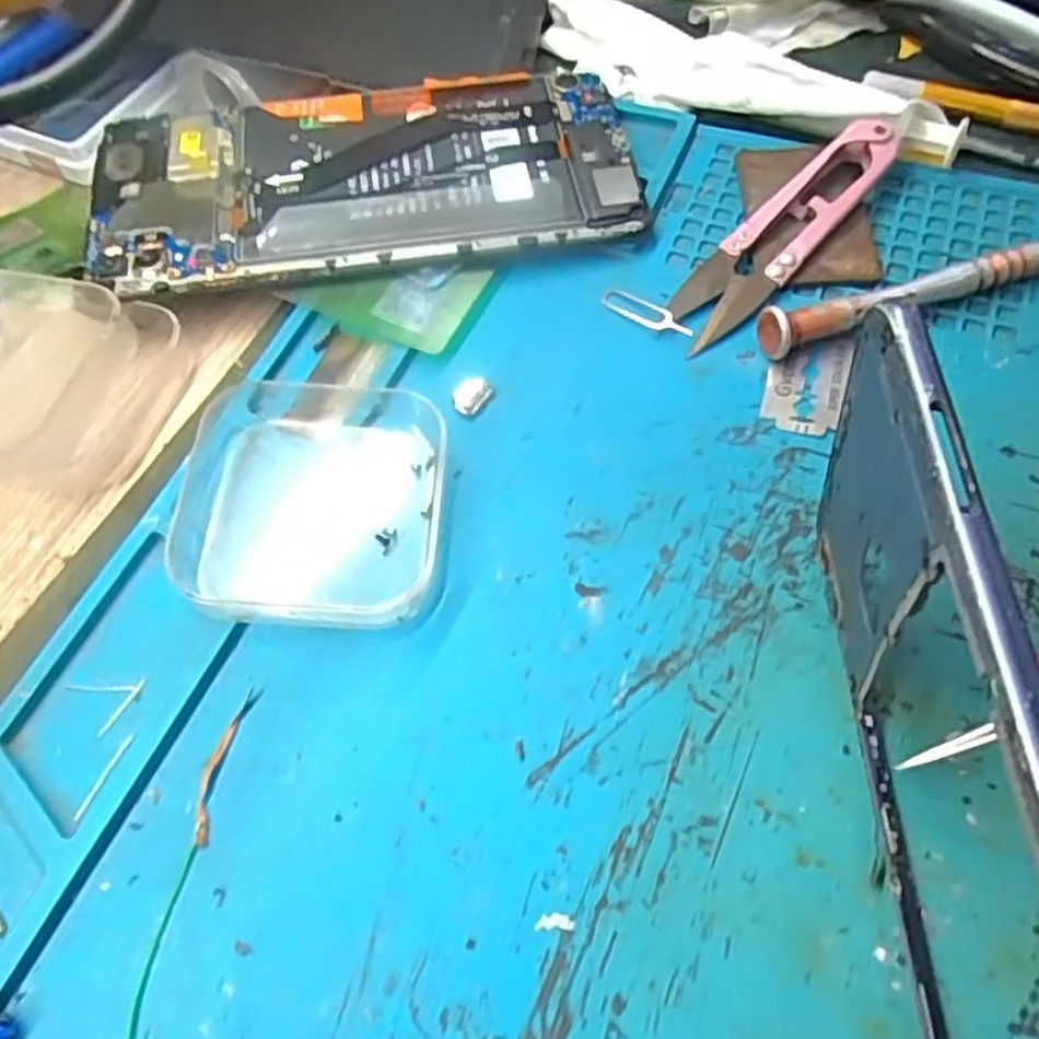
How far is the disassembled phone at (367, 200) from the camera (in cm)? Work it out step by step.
Edges: (87, 215), (633, 154)
Physical size parallel to the image plane ≈ 17.7 cm
Size in the image = √((633 − 87)² + (215 − 154)²) = 549 px
Focal length ≈ 790 px
Depth = focal length × physical size ÷ size in the image = 790 × 17.7 ÷ 549 = 25.5 cm
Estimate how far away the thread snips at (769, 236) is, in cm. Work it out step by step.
Edges: (894, 122), (691, 356)
Physical size parallel to the image plane ≈ 9.3 cm
Size in the image = √((894 − 691)² + (356 − 122)²) = 310 px
Depth = focal length × physical size ÷ size in the image = 790 × 9.3 ÷ 310 = 23.7 cm
